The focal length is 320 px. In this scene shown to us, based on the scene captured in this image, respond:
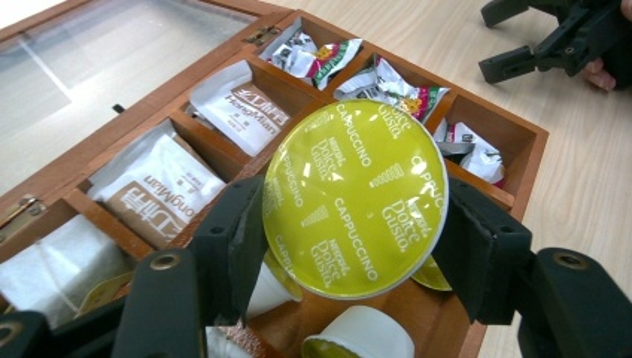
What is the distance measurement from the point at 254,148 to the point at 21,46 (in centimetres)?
22.5

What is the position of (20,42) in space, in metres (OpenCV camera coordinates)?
(-0.232, -0.107, 0.253)

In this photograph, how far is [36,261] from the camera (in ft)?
0.453

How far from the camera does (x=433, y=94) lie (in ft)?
0.696

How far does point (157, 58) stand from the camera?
0.268 meters

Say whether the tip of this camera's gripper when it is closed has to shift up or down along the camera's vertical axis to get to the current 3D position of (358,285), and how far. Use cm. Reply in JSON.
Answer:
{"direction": "down", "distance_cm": 1.9}

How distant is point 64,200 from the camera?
5.85 inches

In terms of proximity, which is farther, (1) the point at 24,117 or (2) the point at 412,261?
(1) the point at 24,117

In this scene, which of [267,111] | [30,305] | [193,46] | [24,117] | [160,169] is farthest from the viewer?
[193,46]

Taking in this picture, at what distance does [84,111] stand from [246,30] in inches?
5.16

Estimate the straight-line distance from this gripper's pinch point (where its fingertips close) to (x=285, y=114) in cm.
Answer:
11.0

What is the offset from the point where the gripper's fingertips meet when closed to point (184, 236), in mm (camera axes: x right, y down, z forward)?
(-64, 16, 19)

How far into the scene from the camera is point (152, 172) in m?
0.170

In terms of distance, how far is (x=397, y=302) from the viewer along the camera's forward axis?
18.4 cm

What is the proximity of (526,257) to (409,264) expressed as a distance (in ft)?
0.081

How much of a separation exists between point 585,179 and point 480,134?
0.334 ft

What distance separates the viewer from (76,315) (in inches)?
5.17

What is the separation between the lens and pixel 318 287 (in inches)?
3.36

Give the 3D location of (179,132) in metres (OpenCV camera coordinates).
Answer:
(-0.076, -0.026, 0.181)

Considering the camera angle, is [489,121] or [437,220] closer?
[437,220]

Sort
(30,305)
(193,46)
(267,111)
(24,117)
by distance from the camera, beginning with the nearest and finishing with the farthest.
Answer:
(30,305) → (267,111) → (24,117) → (193,46)

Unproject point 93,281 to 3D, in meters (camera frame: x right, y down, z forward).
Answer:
(-0.097, 0.044, 0.139)

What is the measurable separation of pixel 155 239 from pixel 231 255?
0.108m

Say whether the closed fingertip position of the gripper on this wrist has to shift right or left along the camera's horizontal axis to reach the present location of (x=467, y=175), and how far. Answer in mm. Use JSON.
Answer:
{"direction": "right", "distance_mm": 72}

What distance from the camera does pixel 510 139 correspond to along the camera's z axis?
20.9 centimetres

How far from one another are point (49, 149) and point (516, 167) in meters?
0.300

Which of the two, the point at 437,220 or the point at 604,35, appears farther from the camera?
the point at 604,35
